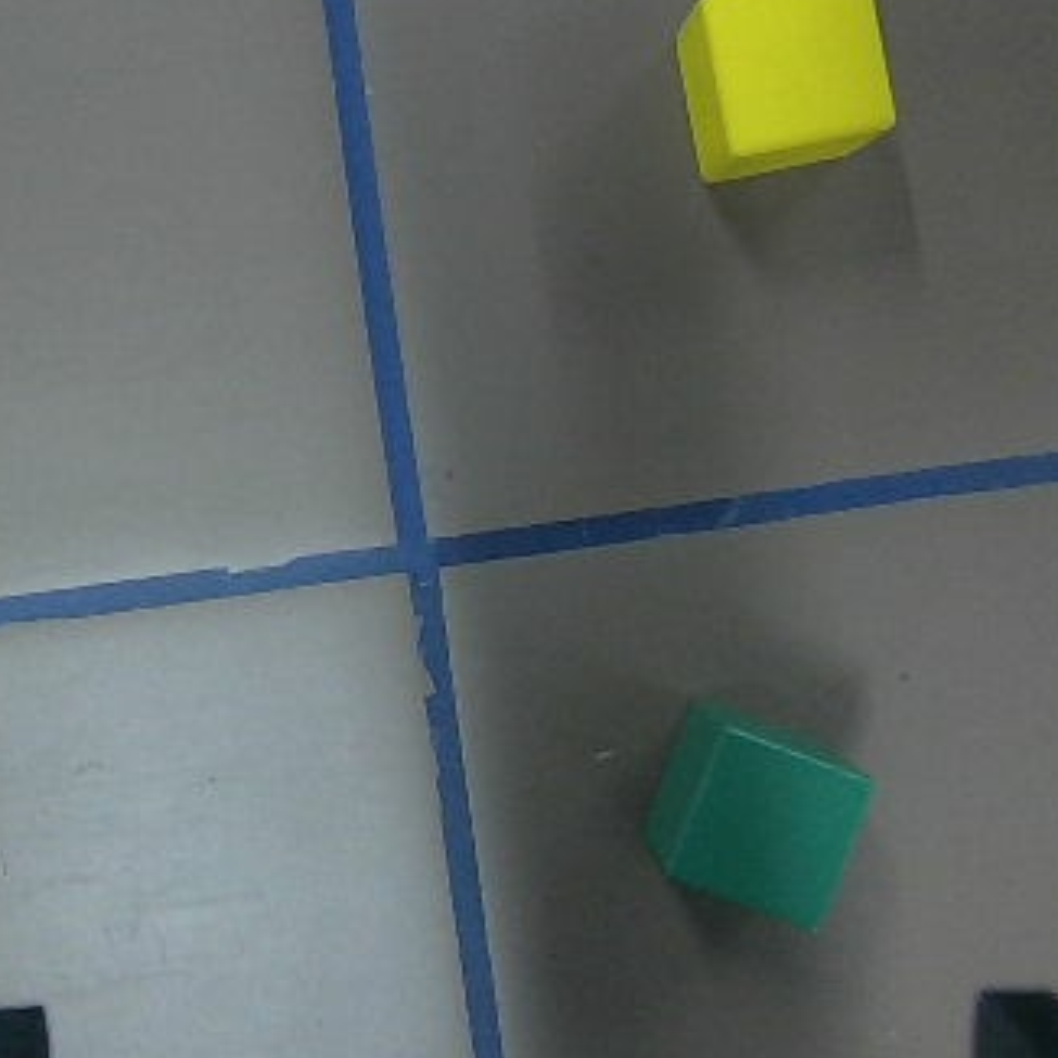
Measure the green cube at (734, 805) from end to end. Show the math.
Physical span ≈ 5.8 cm
Edge pixels: (664, 780), (851, 848)
Span in pixels = √((851 − 664)² + (848 − 780)²) = 199 px
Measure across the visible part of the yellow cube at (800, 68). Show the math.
Physical span ≈ 5.8 cm
Edge pixels: (687, 91), (884, 52)
Span in pixels = √((884 − 687)² + (91 − 52)²) = 201 px
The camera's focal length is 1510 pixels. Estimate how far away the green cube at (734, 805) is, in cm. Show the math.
Distance = focal length × physical span ÷ span in pixels = 1510 × 5.8 ÷ 199 = 44.0 cm
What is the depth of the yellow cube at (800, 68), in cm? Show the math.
Distance = focal length × physical span ÷ span in pixels = 1510 × 5.8 ÷ 201 = 43.6 cm
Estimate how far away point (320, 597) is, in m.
0.496
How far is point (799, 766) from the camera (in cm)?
44.5
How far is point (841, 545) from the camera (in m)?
0.493
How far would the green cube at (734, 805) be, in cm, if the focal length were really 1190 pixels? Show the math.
Distance = focal length × physical span ÷ span in pixels = 1190 × 5.8 ÷ 199 = 34.7 cm
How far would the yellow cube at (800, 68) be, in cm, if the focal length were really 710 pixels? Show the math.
Distance = focal length × physical span ÷ span in pixels = 710 × 5.8 ÷ 201 = 20.5 cm
